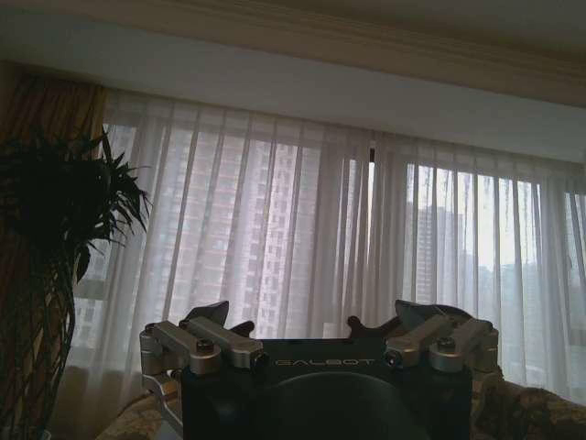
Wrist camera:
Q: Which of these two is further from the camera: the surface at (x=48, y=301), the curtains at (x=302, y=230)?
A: The farther one is the curtains at (x=302, y=230).
